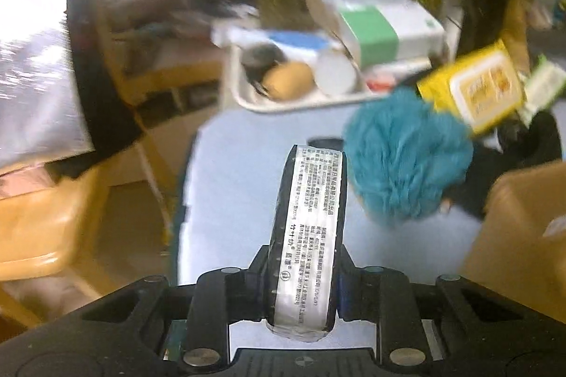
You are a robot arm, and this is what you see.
1. Say how far the object seen at (311, 232) is from the blue-grey table seen at (232, 185).
27.3 cm
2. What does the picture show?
A robotic gripper holding a labelled dark item over a cluttered pale table.
3. Hey, how wide's the object seen at (311, 232)?
1.8 cm
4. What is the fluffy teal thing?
A mesh bath puff
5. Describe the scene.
A black gripper holds a dark, elongated item with a white printed label above a pale blue-grey table. On the table are a teal mesh puff, a yellow packet, a cardboard box and a white tray filled with assorted items. A wooden stool or chair stands to the left.
